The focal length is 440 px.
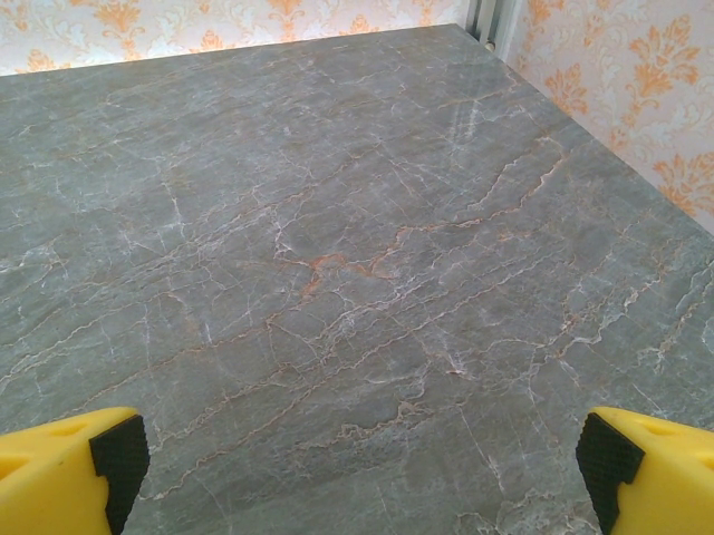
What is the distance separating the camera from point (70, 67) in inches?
14.37

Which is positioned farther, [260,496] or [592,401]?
[592,401]

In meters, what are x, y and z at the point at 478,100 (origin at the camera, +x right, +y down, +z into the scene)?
(0.087, -0.122, 0.325)

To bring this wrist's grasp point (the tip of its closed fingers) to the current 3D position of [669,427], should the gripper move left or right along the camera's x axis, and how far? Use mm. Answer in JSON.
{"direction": "right", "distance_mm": 56}

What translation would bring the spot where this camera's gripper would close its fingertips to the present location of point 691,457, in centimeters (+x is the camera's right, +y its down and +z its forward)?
(5.1, -0.5, -2.5)

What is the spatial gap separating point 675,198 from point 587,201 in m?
0.12

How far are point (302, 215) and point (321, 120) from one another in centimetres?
9.8

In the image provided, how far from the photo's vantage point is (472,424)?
164 millimetres

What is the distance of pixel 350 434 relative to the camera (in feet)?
0.53

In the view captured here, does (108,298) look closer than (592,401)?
No

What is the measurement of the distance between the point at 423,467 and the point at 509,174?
18.3cm

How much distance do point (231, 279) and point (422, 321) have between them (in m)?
0.09

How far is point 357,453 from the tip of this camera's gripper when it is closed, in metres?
0.07

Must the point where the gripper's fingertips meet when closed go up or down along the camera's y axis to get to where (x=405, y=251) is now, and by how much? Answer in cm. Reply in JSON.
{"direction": "up", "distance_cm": 4.2}

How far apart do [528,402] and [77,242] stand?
225 millimetres

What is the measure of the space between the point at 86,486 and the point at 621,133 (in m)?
0.41

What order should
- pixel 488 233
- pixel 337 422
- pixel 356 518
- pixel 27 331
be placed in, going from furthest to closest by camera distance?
pixel 488 233 → pixel 27 331 → pixel 337 422 → pixel 356 518

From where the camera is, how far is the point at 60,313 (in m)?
0.19

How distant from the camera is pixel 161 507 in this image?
14.2cm

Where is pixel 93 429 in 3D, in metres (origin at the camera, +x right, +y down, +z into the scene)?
(-0.049, 0.030, 0.078)

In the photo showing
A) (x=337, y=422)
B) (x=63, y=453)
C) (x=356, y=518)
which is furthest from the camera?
(x=337, y=422)

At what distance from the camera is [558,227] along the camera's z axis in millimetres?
235

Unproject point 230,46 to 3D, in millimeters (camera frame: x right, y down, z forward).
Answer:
(-120, -200, 397)

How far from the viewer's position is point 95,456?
7.7cm

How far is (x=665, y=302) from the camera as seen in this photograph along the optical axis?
20.3 centimetres

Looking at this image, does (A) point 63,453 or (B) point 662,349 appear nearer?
(A) point 63,453

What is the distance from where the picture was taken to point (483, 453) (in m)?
0.16
